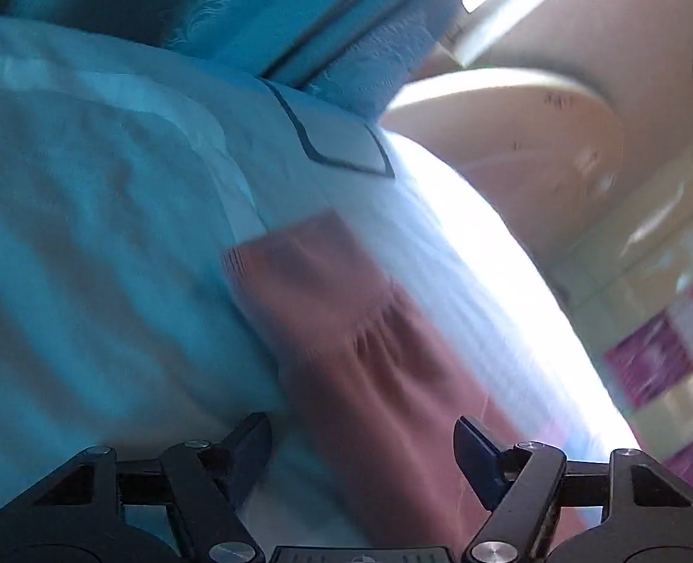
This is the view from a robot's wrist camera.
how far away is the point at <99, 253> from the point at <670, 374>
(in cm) roughly 260.9 centimetres
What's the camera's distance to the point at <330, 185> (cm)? 30.8 centimetres, roughly.
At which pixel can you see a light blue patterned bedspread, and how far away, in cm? <64, 261>, 13.2 centimetres
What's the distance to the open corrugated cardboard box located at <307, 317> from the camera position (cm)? I can't find the open corrugated cardboard box in this picture.
